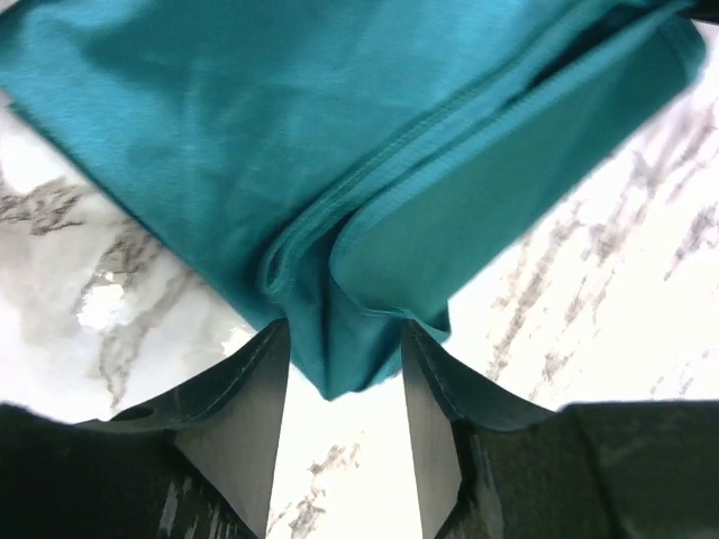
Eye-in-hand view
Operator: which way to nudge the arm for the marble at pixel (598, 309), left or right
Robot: Right
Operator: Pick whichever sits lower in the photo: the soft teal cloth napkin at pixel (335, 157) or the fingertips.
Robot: The fingertips
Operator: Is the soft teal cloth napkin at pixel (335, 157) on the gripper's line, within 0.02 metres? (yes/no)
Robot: No
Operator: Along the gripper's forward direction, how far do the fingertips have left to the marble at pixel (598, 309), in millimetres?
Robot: 86 millimetres
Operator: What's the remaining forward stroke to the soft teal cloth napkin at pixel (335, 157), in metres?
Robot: 0.055 metres
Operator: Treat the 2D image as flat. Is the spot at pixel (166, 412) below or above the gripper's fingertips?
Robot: Below
